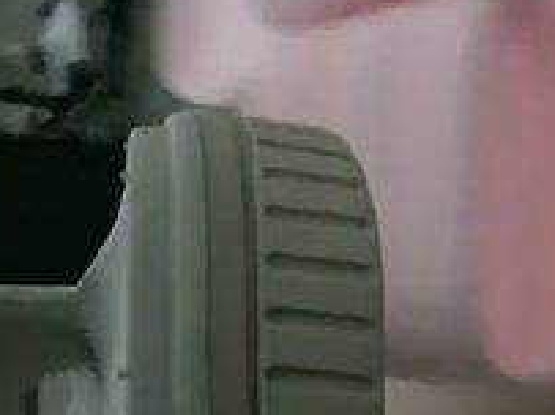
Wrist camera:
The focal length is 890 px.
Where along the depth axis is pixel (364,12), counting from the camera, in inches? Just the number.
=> 10
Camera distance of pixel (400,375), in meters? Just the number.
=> 0.25
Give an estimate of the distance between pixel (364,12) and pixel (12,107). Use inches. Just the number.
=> 124
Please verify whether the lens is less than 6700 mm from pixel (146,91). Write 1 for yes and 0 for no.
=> 1
